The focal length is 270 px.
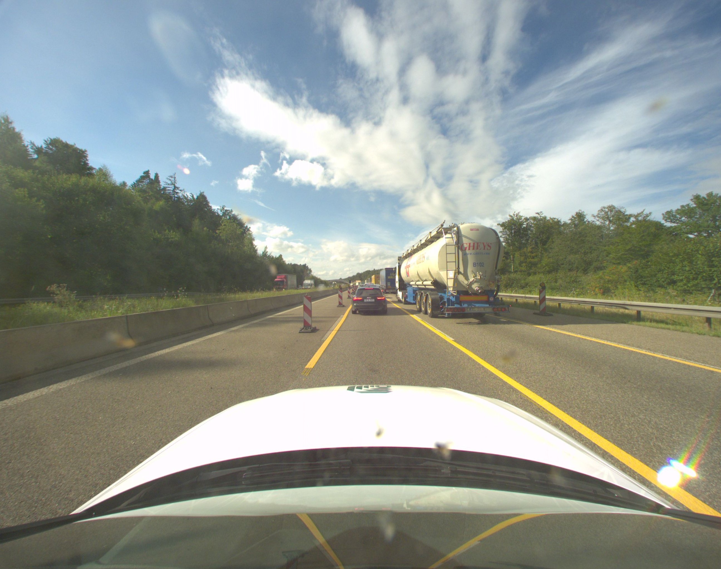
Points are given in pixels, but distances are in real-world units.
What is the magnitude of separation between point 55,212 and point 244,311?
27.6 m

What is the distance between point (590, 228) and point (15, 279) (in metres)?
91.3

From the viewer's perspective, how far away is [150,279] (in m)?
34.6

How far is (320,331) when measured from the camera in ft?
29.5

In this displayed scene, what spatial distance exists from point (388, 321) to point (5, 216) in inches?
1201

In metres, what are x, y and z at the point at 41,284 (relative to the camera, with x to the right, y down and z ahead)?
(-28.14, 0.15, 23.44)

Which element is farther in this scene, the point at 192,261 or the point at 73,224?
the point at 192,261

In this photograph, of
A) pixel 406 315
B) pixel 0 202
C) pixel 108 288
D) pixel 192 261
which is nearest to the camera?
pixel 406 315

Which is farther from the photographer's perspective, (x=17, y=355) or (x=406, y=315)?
(x=406, y=315)

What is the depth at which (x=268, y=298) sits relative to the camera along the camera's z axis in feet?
55.8

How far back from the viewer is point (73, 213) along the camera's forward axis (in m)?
25.8

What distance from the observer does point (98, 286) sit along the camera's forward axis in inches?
1144

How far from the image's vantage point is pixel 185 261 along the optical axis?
42857mm

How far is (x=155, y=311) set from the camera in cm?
804

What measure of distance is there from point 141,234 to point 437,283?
36.5 m

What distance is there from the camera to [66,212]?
25.9m

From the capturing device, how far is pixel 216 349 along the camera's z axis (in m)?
6.55

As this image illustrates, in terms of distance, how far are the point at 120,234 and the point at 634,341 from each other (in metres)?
40.0

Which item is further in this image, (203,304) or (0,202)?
(0,202)

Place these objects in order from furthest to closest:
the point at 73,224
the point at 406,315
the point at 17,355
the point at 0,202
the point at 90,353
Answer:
the point at 73,224, the point at 0,202, the point at 406,315, the point at 90,353, the point at 17,355

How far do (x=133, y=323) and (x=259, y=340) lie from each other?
326cm

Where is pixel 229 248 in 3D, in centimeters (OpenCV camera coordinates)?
(-2785, -692, 5516)

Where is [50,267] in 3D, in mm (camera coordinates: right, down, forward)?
(-29492, -1381, 25277)
